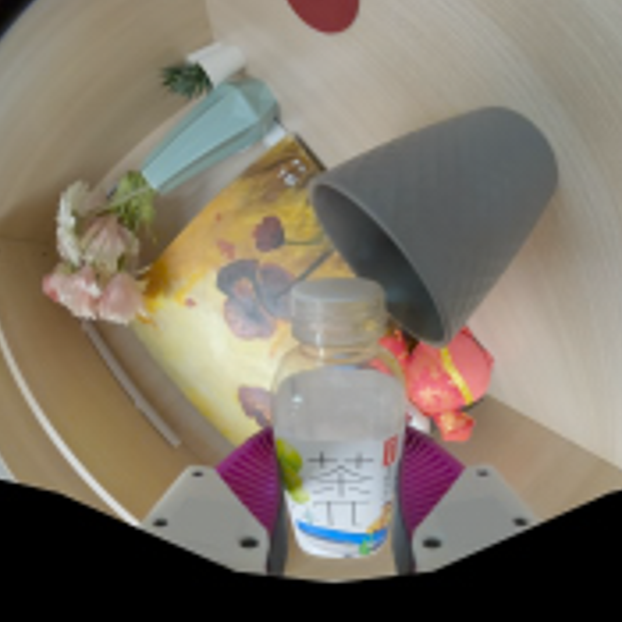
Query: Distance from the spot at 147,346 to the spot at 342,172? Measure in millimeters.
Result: Roughly 486mm
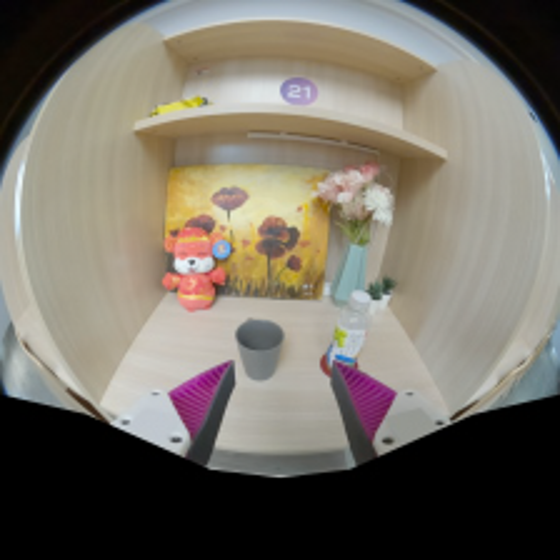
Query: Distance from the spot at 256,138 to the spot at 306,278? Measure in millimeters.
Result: Roughly 459mm
